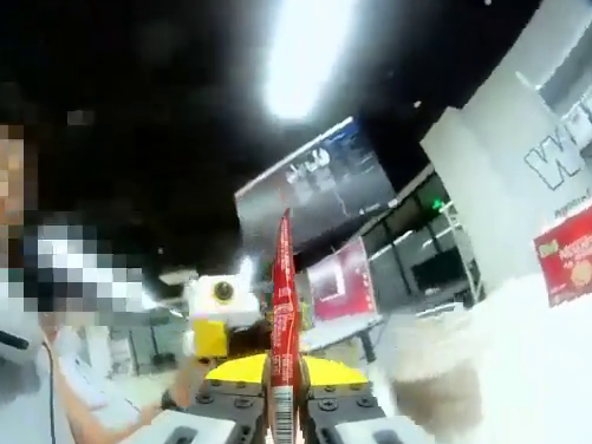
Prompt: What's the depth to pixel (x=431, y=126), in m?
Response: 2.63 metres.

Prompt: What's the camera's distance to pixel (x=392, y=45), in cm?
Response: 167 centimetres.

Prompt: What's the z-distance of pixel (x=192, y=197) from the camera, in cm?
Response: 292 centimetres.

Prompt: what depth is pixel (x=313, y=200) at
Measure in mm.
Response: 847 millimetres.

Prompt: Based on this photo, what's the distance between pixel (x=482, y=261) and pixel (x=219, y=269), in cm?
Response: 439 centimetres.

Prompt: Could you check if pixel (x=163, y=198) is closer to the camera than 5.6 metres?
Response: Yes.

